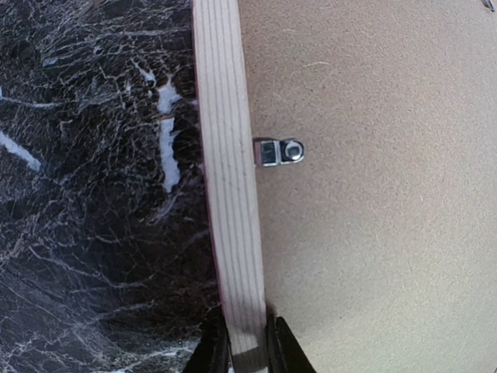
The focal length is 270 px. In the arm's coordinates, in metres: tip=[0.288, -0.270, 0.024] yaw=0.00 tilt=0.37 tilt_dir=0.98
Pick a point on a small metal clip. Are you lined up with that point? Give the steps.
Small metal clip: pixel (272, 151)
Spot straight below the gripper: (243, 318)
Gap right in the picture ≈ 0.010 m
Gap up in the picture ≈ 0.066 m
Picture right, in the arm's axes = (cos(yaw), sin(yaw)) = (cos(0.00), sin(0.00)) = (1.000, 0.000)
Picture up, in the arm's axes = (-sin(yaw), cos(yaw)) = (0.000, 1.000)
Move = gap right · picture right + gap up · picture up = 0.010 · (1.000, 0.000) + 0.066 · (0.000, 1.000) = (0.010, 0.066) m
New position = tip + move = (0.288, -0.270) + (0.010, 0.066) = (0.298, -0.204) m
Length of the move = √(0.010² + 0.066²) = 0.067 m
Lined up (within 0.02 m)? 0.067 ≥ 0.02, so no
